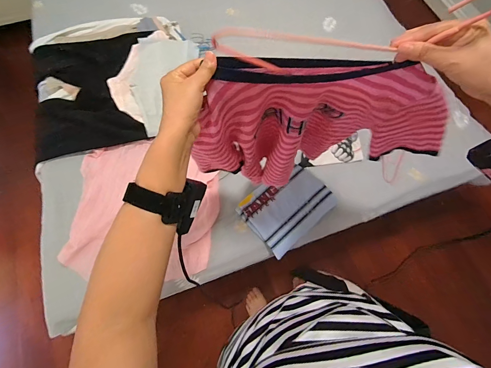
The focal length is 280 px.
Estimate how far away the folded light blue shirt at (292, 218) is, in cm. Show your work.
Opposite edges: (256, 235), (315, 176)
Real size ~ 25.4 cm
Size in pixels = sqrt((315 - 256)**2 + (235 - 176)**2) = 83 px
Depth = focal length * real size / size in pixels = 280 * 25.4 / 83 = 85.7 cm
